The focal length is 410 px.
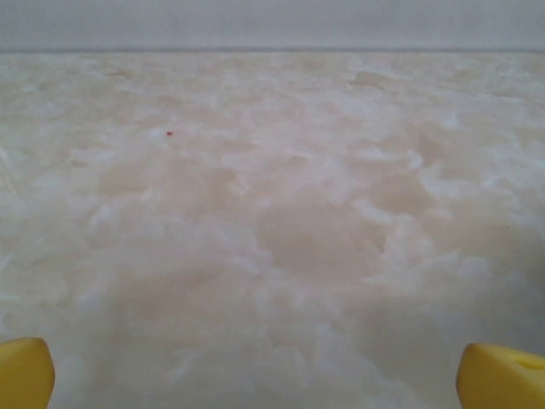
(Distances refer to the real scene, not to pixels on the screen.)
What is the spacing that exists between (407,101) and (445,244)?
151mm

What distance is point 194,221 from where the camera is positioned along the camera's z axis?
23.2 cm

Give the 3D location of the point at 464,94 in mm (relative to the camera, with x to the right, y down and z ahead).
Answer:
(158, -91, 347)

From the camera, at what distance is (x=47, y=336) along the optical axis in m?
0.177

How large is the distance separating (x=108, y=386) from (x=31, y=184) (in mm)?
149

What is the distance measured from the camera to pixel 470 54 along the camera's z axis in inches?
15.80

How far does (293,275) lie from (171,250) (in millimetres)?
66

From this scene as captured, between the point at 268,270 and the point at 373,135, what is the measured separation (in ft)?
0.471

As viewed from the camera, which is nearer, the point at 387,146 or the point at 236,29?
the point at 387,146

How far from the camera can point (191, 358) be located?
0.569ft

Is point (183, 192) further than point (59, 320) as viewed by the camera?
Yes

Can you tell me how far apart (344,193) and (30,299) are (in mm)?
180

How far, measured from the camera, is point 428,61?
38.9 centimetres

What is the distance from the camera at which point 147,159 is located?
0.270 metres

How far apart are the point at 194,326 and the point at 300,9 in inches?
13.45

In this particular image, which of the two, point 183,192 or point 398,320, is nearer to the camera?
point 398,320

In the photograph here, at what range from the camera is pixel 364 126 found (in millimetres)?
307

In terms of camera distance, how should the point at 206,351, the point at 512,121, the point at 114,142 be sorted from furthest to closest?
the point at 512,121 → the point at 114,142 → the point at 206,351

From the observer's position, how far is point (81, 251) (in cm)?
21.2

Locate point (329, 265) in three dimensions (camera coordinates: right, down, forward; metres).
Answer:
(0.029, 0.032, 0.213)

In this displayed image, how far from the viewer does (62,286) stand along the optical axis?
0.196 metres

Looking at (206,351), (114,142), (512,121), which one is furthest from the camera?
(512,121)

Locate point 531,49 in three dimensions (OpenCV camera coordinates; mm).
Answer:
(274, -164, 448)
